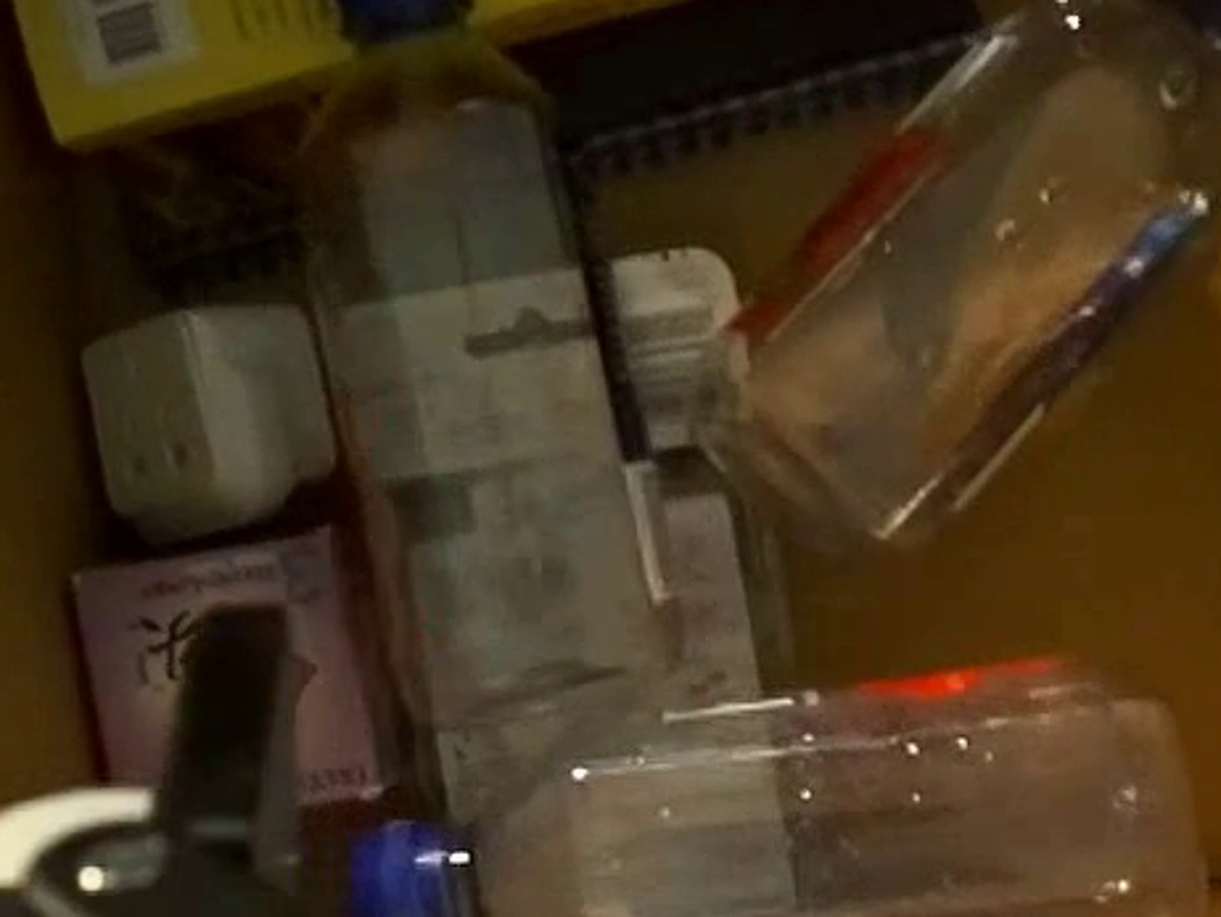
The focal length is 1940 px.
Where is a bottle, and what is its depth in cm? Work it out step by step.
Position in the image: (1026, 207)
Opposite edges: (916, 108), (1138, 300)
Size in pixels = sqrt((1138 - 916)^2 + (300 - 108)^2) = 294 px
Actual size: about 6.9 cm
Distance from the camera = focal length * actual size / size in pixels = 1940 * 6.9 / 294 = 45.5 cm
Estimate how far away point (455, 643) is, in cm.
46.9
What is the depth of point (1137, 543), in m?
0.479
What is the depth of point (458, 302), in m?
0.469
